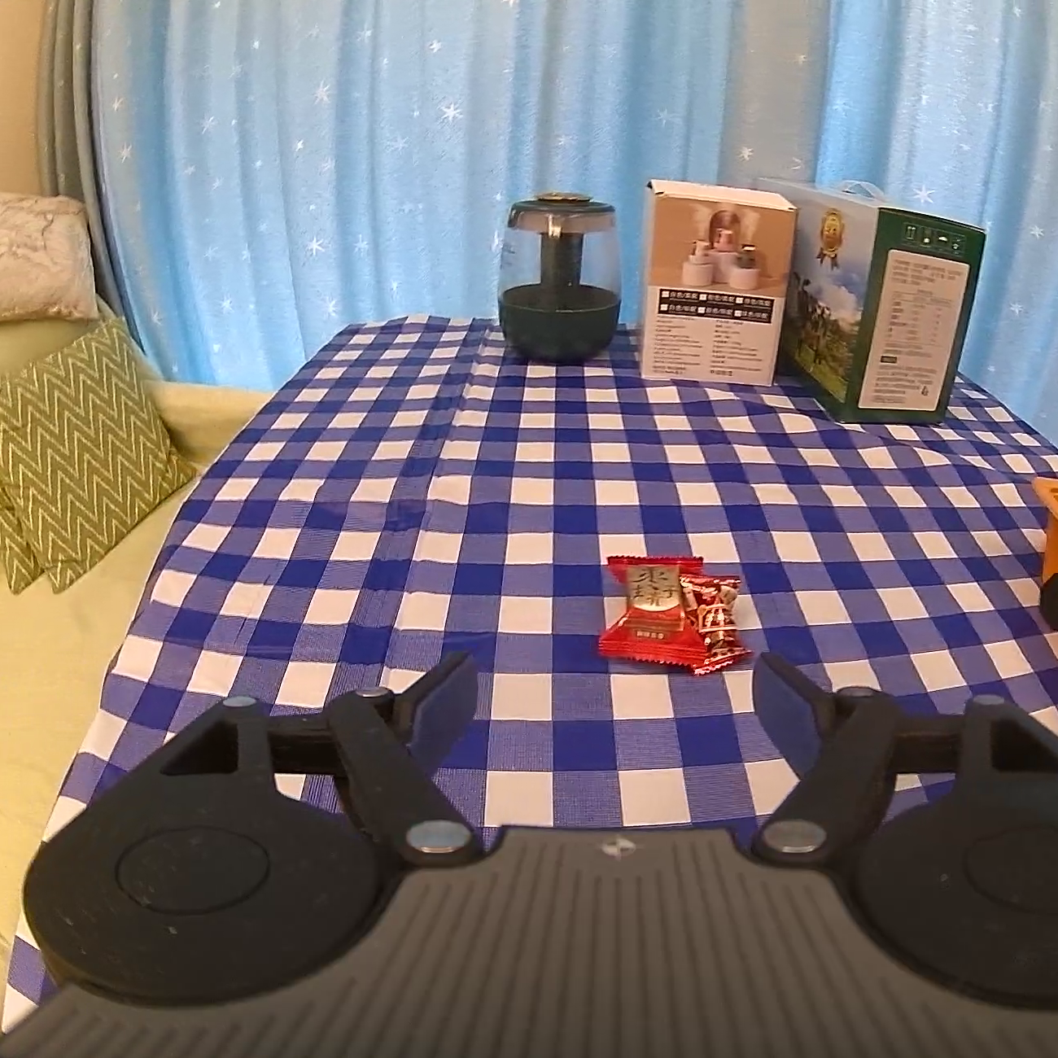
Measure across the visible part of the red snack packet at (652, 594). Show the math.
Real size ≈ 5.4 cm
Endpoints: (651, 661), (654, 556)
Apparent size = √((654 − 651)² + (661 − 556)²) = 105 px
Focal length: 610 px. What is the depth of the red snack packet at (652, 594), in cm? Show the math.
Distance from the camera = focal length × real size / apparent size = 610 × 5.4 / 105 = 31.4 cm
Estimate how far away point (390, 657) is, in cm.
28.2
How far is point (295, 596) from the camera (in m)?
0.306
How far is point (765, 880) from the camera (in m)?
0.053
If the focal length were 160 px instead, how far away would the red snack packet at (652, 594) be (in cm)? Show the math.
Distance from the camera = focal length × real size / apparent size = 160 × 5.4 / 105 = 8.2 cm
